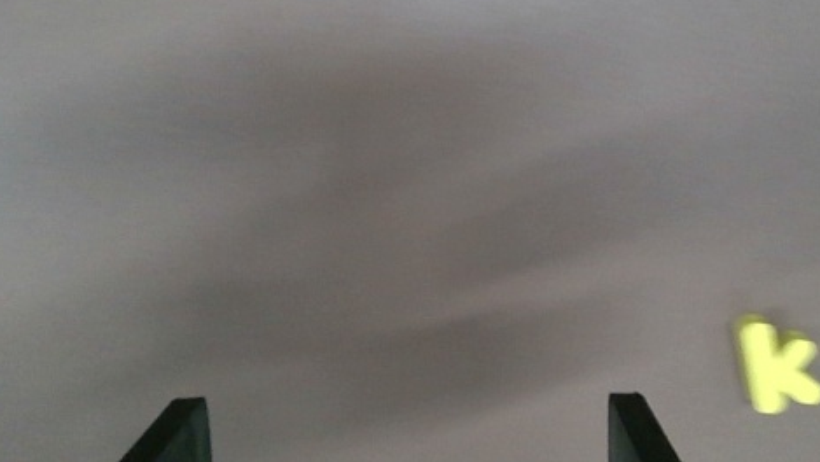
Input: How far should the hand move laterally to line up with the yellow letter in m? Answer in a sentence.
Output: The horizontal offset in the image from the tool tip to the yellow letter is 0.116 m right.
Input: How far forward of the tool tip is the yellow letter, along the tool axis in m? Answer in a sentence.
Output: Along the tool axis, the yellow letter sits beyond the tool tip by 0.054 m.
